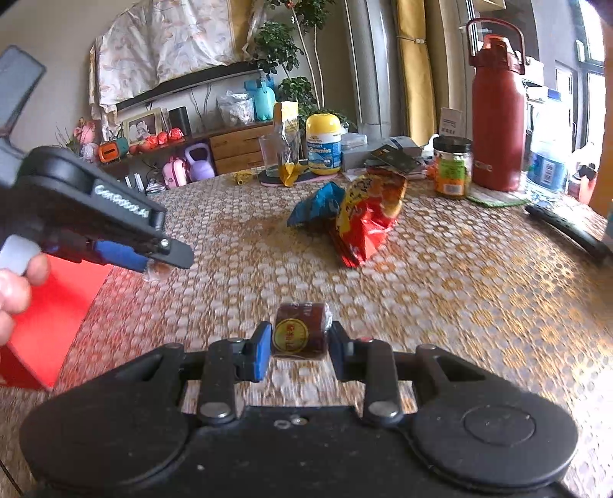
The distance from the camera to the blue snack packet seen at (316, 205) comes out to 31.4 cm.
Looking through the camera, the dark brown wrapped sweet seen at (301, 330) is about 13.2 cm away.
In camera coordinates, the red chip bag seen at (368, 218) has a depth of 27.0 cm.
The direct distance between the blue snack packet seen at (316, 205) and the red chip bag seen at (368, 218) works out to 6.8 cm.
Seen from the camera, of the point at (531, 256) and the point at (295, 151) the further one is the point at (295, 151).
